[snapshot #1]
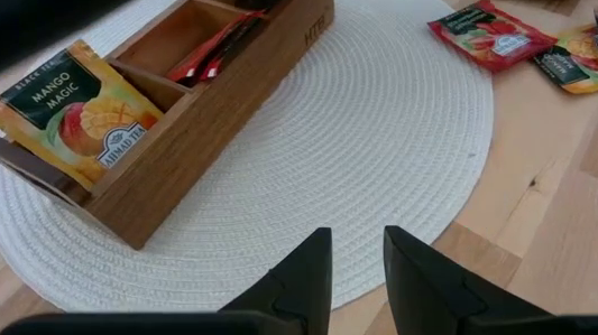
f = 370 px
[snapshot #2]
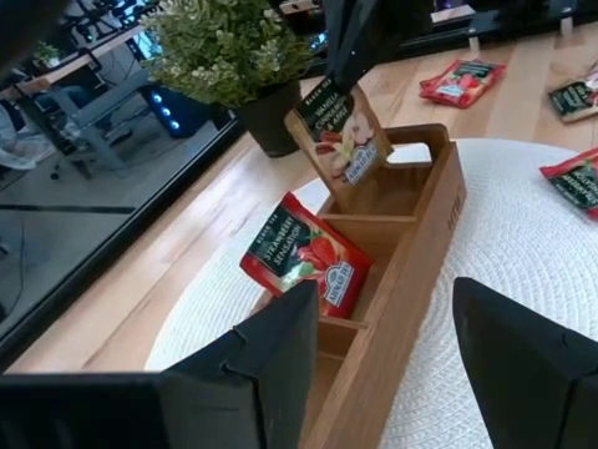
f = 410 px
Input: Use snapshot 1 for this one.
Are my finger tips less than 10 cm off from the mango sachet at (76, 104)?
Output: No
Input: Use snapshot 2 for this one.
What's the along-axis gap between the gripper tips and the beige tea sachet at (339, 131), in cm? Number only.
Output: 17.0
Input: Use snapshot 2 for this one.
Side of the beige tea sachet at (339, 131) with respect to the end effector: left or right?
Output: left
